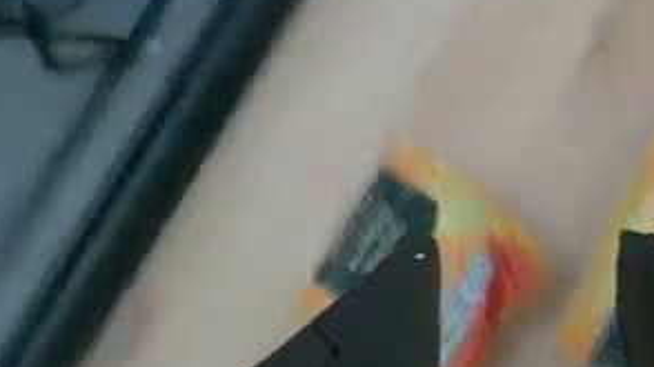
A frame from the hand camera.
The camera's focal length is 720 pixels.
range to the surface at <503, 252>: 20cm
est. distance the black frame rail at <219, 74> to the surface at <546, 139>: 12cm
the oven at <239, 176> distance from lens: Not visible
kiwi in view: N
